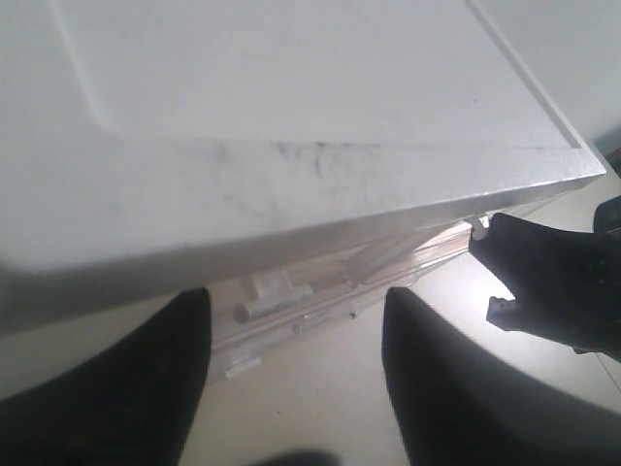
[request] Is it pixel column 360, row 150 or pixel column 15, row 406 that's farther from the camera?
[reply] pixel column 360, row 150
[request] Which is nearer in depth, pixel column 297, row 218 or pixel column 408, row 433?
[reply] pixel column 297, row 218
[request] Not the pixel distance, the real one: how far is pixel column 157, row 365 from pixel column 398, row 158? Use centimeters. Number only.
[reply] 6.6
